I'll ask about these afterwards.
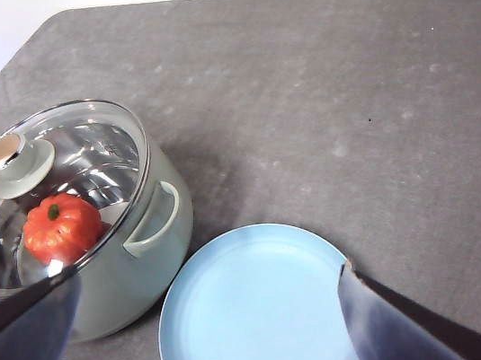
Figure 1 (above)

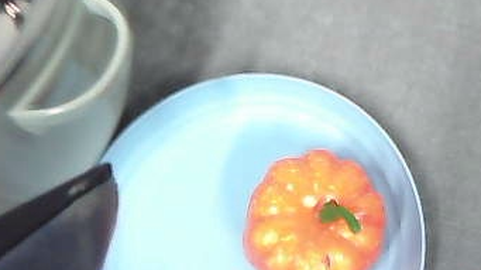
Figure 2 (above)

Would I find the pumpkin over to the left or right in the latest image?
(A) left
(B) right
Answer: (B) right
